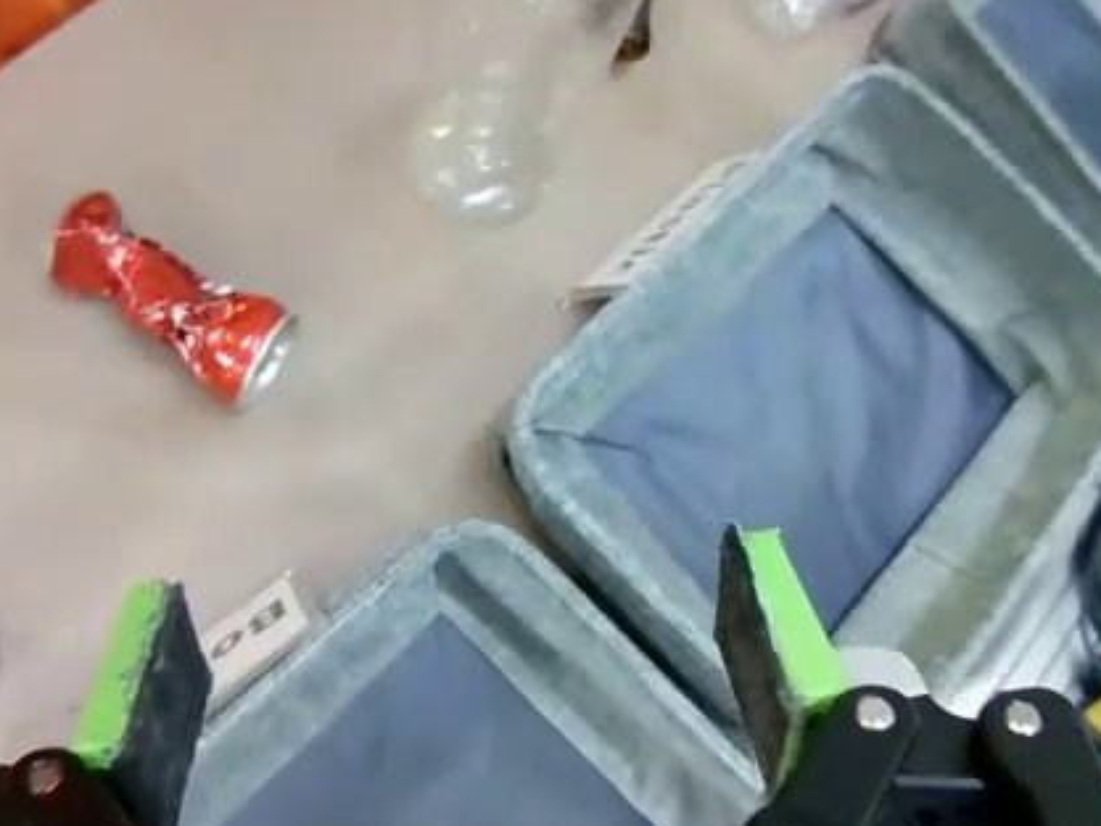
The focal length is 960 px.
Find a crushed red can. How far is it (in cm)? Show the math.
Location: (233, 339)
Edges: (56, 227), (279, 369)
Size in the image = sqrt((279 - 56)^2 + (369 - 227)^2) = 264 px
Real size: about 12.5 cm
Depth = focal length * real size / size in the image = 960 * 12.5 / 264 = 45.5 cm
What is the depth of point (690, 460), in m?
0.46
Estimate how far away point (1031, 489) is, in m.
0.42
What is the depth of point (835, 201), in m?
0.51
